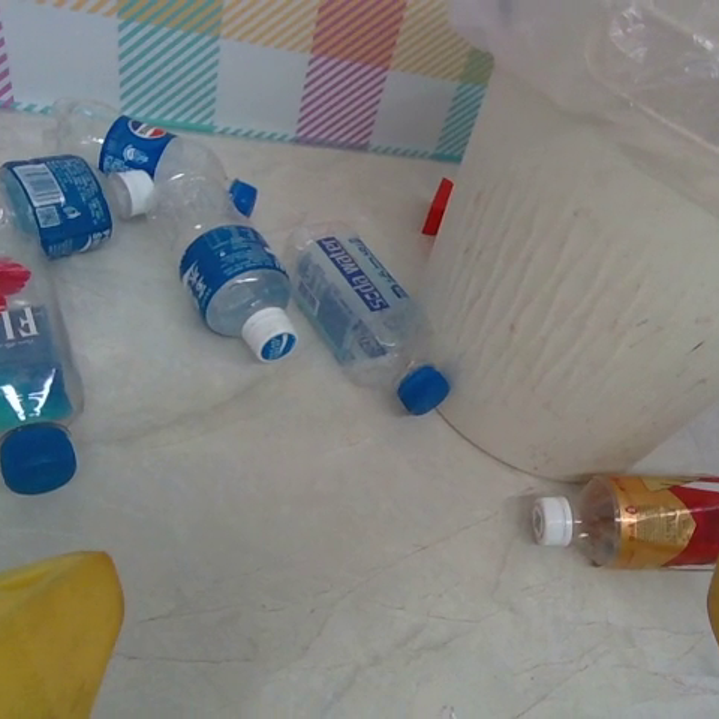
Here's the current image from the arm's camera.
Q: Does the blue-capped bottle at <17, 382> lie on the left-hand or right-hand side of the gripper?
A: left
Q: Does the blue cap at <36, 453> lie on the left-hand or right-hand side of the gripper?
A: left
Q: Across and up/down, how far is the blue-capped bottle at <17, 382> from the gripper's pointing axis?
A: left 193 millimeters; down 63 millimeters
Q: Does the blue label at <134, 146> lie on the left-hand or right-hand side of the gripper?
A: left
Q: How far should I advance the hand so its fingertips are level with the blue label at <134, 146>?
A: 394 millimeters
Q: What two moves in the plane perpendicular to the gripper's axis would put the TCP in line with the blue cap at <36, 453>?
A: left 175 millimeters; down 86 millimeters
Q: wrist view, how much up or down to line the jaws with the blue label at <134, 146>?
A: up 26 millimeters
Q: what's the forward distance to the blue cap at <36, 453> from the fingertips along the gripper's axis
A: 159 millimeters
